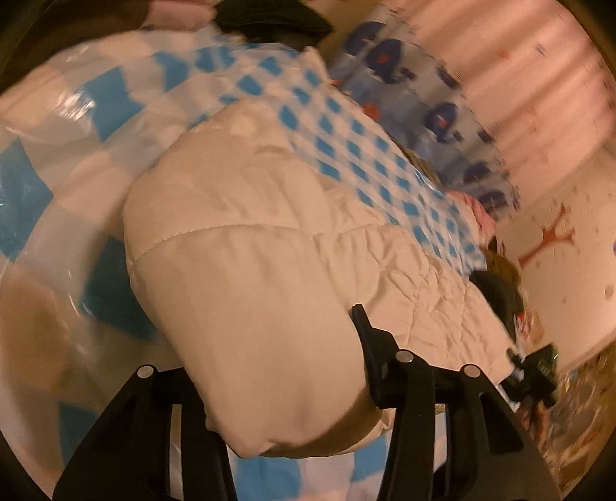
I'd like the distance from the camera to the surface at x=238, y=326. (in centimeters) I'd estimate 7 centimeters.
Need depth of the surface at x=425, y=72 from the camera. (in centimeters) The camera is 74 centimeters from the surface at x=425, y=72.
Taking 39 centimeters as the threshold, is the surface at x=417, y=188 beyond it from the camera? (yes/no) yes
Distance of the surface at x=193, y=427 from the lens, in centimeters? Approximately 5 centimeters.
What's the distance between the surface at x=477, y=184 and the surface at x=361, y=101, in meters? roughly 0.92 meters
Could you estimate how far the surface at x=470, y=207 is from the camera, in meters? It's 1.29 meters away.
